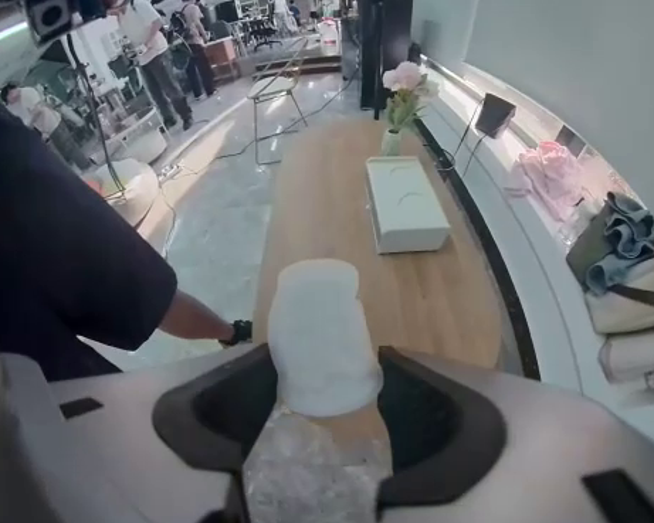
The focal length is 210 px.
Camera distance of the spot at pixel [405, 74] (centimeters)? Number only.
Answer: 36
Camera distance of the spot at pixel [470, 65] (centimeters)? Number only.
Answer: 86
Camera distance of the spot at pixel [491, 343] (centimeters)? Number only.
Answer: 35
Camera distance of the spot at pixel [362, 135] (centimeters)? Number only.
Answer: 72
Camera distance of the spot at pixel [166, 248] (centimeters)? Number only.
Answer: 110
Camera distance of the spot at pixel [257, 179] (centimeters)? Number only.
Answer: 133
